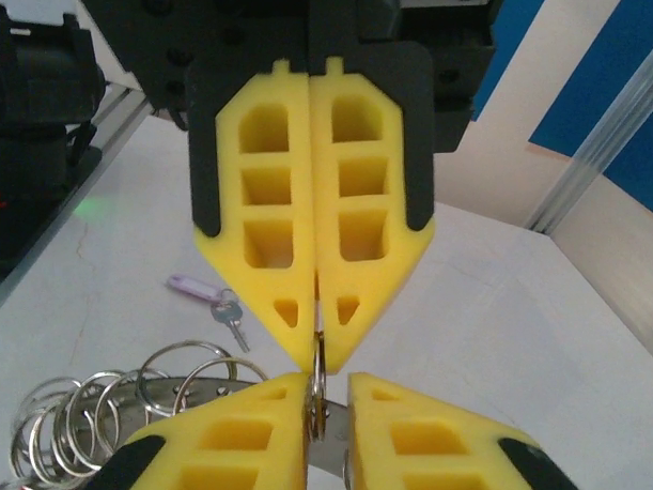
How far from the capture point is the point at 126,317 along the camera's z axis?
1.015 feet

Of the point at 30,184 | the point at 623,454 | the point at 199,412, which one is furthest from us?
the point at 623,454

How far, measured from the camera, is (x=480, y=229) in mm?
673

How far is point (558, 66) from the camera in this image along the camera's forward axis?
2.133 feet

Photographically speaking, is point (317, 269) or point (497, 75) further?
point (497, 75)

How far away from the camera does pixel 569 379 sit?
1.450 feet

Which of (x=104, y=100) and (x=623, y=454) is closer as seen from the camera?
(x=623, y=454)

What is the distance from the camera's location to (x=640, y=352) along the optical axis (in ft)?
1.774

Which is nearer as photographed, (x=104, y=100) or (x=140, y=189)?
(x=140, y=189)

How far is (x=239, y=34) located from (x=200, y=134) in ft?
0.092

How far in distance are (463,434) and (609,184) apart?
80.7 centimetres

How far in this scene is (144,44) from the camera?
0.329 feet

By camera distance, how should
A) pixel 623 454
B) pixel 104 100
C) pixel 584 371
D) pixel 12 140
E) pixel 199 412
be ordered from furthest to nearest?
pixel 104 100 > pixel 584 371 > pixel 623 454 > pixel 12 140 > pixel 199 412

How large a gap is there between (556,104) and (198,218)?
75.8cm

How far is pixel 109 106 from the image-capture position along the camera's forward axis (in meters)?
0.558

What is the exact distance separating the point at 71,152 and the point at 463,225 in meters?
0.536

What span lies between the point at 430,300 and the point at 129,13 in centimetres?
42.2

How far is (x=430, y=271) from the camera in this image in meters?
0.516

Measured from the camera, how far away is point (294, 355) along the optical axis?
0.287 ft

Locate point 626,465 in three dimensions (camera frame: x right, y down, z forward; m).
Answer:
(0.265, 0.195, 0.371)

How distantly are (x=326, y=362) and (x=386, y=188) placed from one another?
0.039 meters

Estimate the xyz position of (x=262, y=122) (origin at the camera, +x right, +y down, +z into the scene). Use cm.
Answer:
(-1.4, -2.7, 9.1)

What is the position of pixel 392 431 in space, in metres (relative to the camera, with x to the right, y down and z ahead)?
(0.011, 0.030, 0.068)
